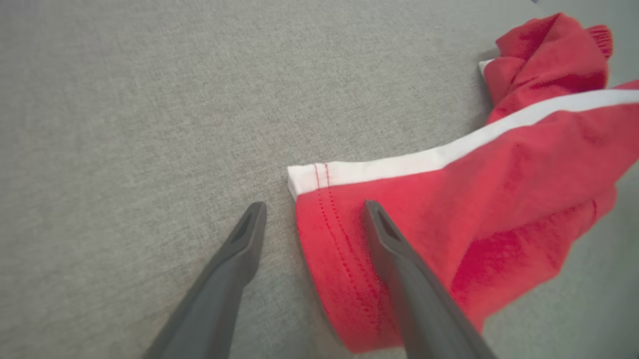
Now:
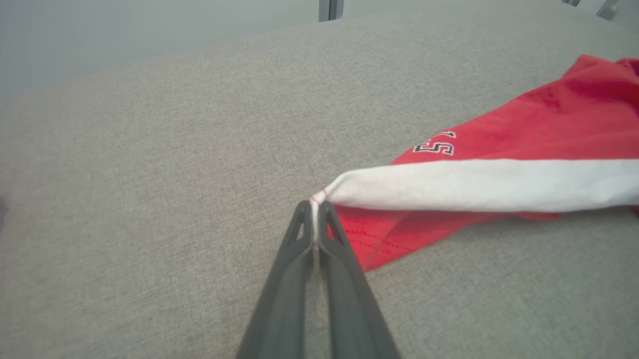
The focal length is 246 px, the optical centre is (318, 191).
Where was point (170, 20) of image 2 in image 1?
out of view
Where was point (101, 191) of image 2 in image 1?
out of view
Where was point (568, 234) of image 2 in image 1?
hidden
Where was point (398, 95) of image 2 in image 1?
[262, 39]
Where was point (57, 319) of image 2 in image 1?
out of view
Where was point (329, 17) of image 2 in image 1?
out of view
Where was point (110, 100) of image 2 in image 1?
out of view
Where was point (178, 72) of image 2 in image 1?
out of view
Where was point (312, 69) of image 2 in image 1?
out of view
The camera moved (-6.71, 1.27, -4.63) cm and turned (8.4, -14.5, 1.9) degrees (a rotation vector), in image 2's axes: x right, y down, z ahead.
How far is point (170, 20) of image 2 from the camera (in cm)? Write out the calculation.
Same point in image 1: out of view, so can't triangulate
Depth by eye ≈ 46.0 cm
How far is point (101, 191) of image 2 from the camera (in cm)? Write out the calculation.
Same point in image 1: out of view, so can't triangulate
Depth by eye ≈ 15.8 cm
